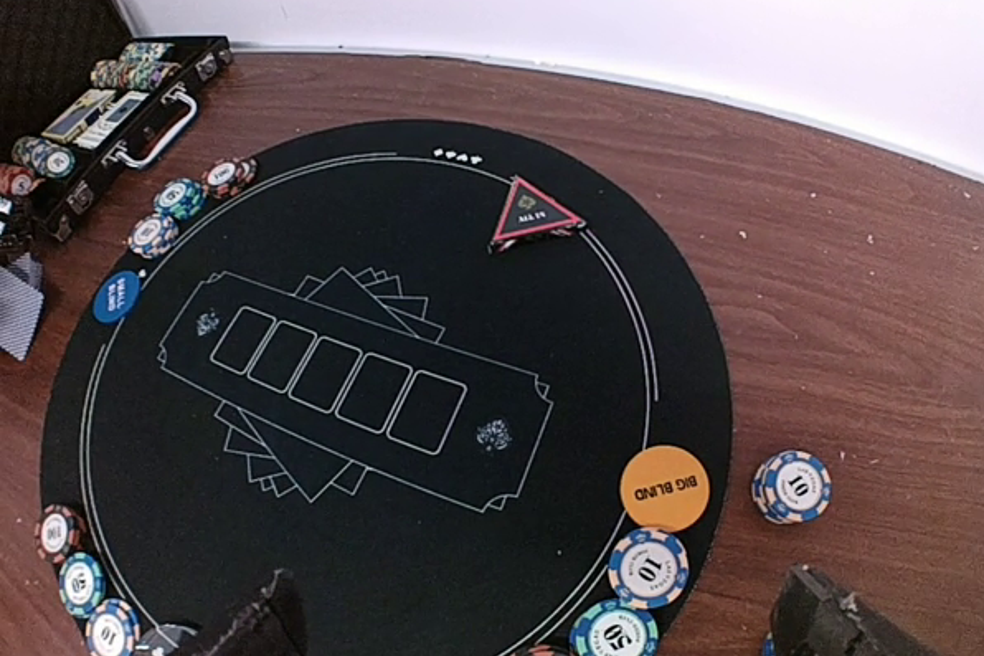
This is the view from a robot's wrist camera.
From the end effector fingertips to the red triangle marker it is 31 centimeters.
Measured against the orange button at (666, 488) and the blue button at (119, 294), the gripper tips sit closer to the orange button.
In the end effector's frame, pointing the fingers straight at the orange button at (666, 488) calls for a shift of 7 centimeters to the right and 11 centimeters down.
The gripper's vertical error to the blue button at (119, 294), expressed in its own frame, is 4 centimeters down.
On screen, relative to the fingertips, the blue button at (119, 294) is higher.
